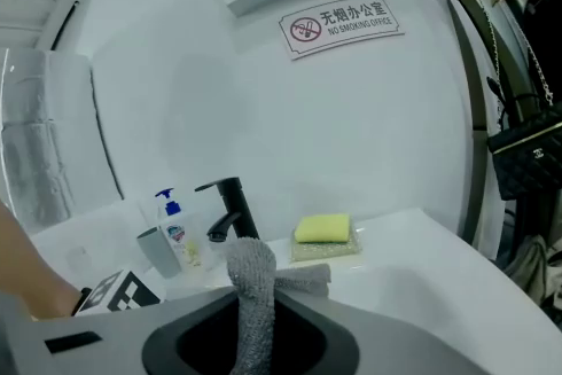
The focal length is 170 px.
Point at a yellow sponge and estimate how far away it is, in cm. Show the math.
Position in the image: (322, 227)
Opposite edges: (296, 228), (349, 228)
Apparent size = 349 - 296 = 53 px
True size ≈ 9.6 cm
Distance = focal length × true size / apparent size = 170 × 9.6 / 53 = 30.8 cm
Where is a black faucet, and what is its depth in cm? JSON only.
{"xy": [239, 217], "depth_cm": 30.3}
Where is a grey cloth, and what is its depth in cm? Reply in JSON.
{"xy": [256, 258], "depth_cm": 9.3}
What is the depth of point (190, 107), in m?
0.392
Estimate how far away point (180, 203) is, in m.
0.470
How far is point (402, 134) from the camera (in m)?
0.279
